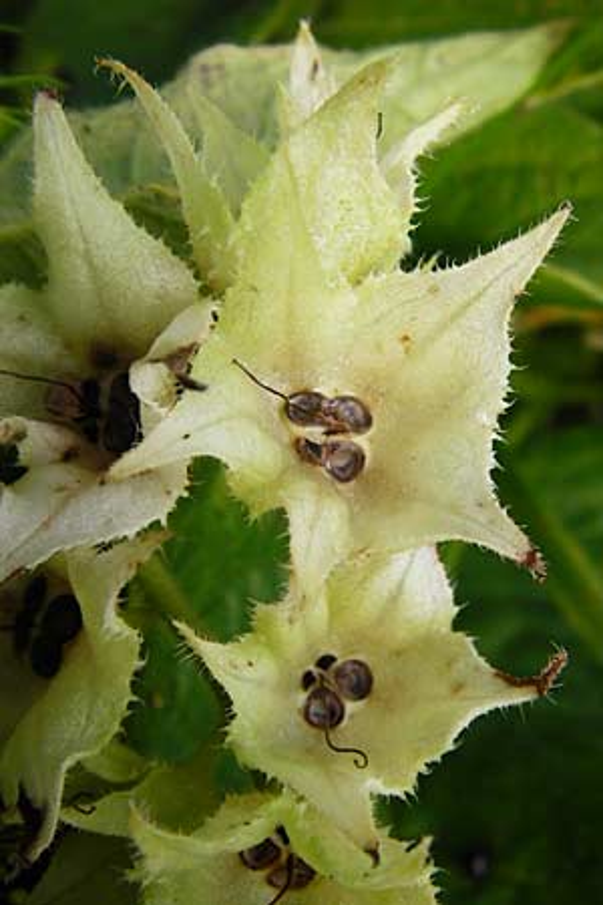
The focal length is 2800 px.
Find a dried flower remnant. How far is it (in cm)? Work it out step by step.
Location: (352, 356)
Opposite edges: (312, 115), (384, 546)
Apparent size = √((384 − 312)² + (546 − 115)²) = 437 px
Real size ≈ 2.6 cm
Distance = focal length × real size / apparent size = 2800 × 2.6 / 437 = 16.7 cm
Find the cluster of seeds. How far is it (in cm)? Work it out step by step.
Location: (328, 425)
Opposite edges: (234, 358), (362, 465)
Apparent size = √((362 − 234)² + (465 − 358)²) = 167 px
Real size ≈ 1.0 cm
Distance = focal length × real size / apparent size = 2800 × 1.0 / 167 = 16.8 cm
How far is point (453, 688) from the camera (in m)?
0.167
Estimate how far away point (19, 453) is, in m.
0.167
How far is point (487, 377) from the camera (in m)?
0.166
